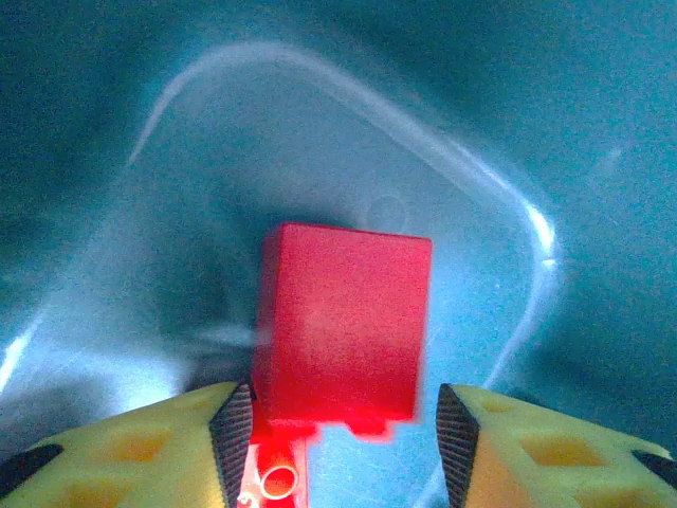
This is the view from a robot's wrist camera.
In this photo, does the teal tub at (497, 127) lie less than 20 cm from the point the shot was taken from?
A) Yes B) No
Answer: A)
In this photo, does the red brick at (344, 329) lie less than 4 cm from the point the shot was taken from?
A) No B) Yes
Answer: A)
In this photo, does the spot at pixel (96, 197) lie less than 17 cm from the point the shot was taken from?
A) Yes B) No
Answer: A)
In this photo, does the spot at pixel (415, 392) lie less than 16 cm from the point the shot was taken from?
A) Yes B) No
Answer: A)
